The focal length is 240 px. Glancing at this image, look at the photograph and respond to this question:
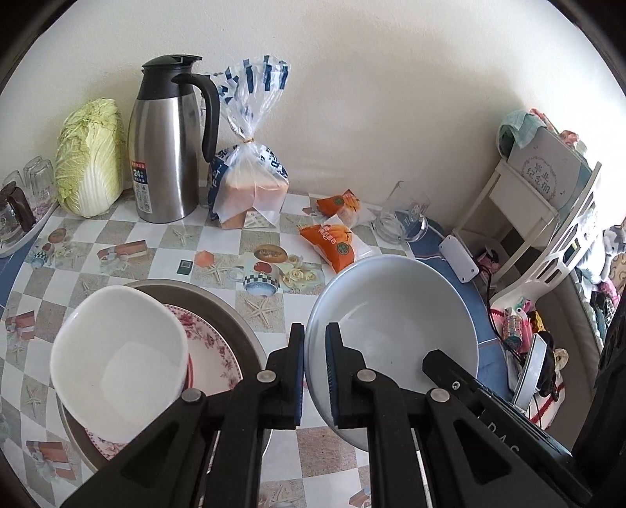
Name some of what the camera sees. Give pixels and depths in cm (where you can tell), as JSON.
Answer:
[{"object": "checked table", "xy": [219, 242], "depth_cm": 35.6}, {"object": "empty glass mug", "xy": [403, 213]}, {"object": "napa cabbage", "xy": [91, 158]}]

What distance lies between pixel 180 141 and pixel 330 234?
27.8 centimetres

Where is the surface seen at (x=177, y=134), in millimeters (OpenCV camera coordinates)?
(-193, -192, 264)

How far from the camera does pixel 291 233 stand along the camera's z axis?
0.416m

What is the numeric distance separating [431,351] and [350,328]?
6.1 centimetres

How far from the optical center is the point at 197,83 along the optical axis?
213 millimetres

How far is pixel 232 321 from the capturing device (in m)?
0.225

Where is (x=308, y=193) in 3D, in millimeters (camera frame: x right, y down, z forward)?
(-9, -165, 510)

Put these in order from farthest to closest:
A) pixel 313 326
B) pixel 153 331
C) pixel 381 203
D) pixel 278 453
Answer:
pixel 381 203
pixel 278 453
pixel 153 331
pixel 313 326

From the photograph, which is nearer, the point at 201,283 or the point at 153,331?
the point at 153,331

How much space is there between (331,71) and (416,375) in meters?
0.465

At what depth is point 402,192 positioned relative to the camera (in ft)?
1.407

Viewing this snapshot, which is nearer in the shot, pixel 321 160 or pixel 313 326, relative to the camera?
pixel 313 326

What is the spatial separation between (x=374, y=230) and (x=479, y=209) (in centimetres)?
41.8

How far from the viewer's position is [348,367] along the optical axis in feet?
0.291

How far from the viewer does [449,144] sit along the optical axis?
45.0 cm

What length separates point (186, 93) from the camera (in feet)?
0.765

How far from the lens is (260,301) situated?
1.032ft
